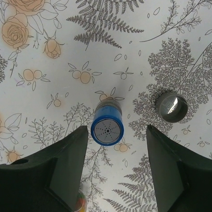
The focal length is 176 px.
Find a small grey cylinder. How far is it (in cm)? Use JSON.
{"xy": [172, 107], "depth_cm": 19.9}
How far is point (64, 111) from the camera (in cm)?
19.9
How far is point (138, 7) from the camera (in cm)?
17.4
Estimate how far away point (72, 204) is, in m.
0.101
